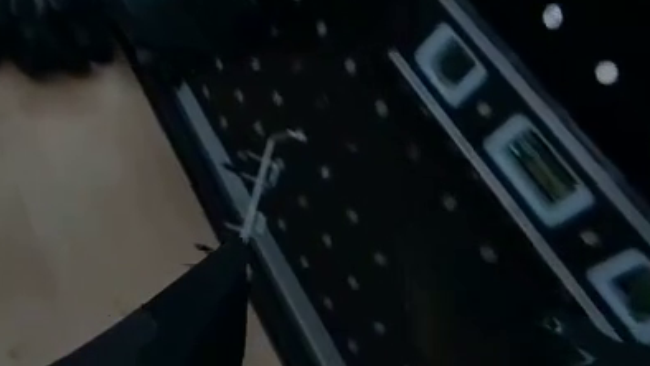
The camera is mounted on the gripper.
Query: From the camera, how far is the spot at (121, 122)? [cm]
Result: 44.7 cm.
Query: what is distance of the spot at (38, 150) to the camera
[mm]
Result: 397 mm.
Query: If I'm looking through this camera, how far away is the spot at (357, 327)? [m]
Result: 0.360 m.
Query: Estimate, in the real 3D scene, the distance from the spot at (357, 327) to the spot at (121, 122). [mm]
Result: 261 mm.
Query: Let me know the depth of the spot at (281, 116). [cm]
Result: 37.2 cm.
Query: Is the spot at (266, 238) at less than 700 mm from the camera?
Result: Yep.
